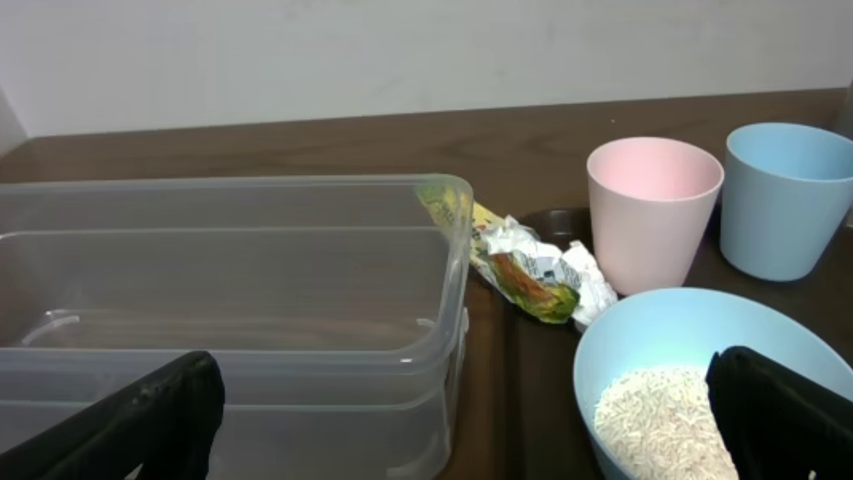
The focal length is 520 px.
[request] lateral offset of the bowl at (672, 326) from the gripper fingers, in cm? Digits only. Use signs: + is right.
[reply] 11
[request] How far forward is the rice, measured from the fingertips along where the gripper points, in cm? Digits only.
[reply] 10
[request] What's the approach-axis offset to the bowl from the fingertips, in cm? Digits only.
[reply] 14
[request] Please report the up or down distance, in the wrist camera image, between the gripper's pointing line and the rice. Use cm. Digits only. Use signs: + is down.
[reply] 13
